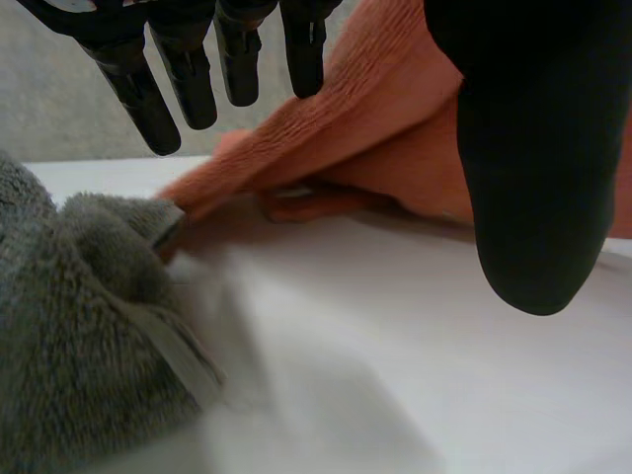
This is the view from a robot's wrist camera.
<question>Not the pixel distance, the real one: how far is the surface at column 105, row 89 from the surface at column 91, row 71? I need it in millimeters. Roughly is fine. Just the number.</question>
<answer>24</answer>
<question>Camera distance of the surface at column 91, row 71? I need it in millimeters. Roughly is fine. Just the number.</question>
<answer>483</answer>
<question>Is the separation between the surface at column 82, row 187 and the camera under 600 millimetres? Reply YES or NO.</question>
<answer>YES</answer>
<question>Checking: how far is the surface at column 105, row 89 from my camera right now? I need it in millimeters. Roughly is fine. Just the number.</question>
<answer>499</answer>
